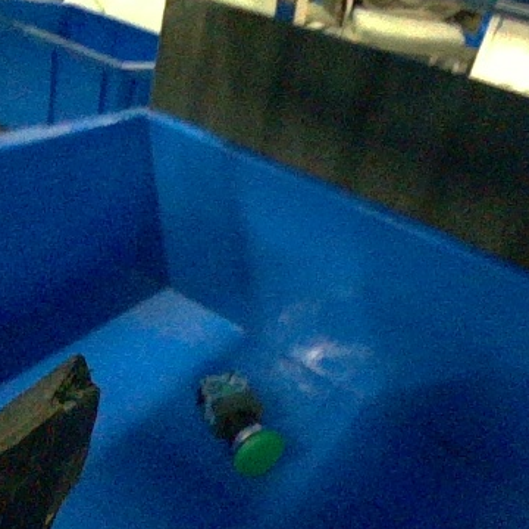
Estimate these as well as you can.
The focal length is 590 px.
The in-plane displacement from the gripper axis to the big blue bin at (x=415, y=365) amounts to 8.8 cm right and 24.8 cm down.
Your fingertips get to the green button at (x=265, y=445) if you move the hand 2.7 cm left, 25.5 cm down and 20.5 cm forward.
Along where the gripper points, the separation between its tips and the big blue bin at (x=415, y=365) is 28.2 cm.
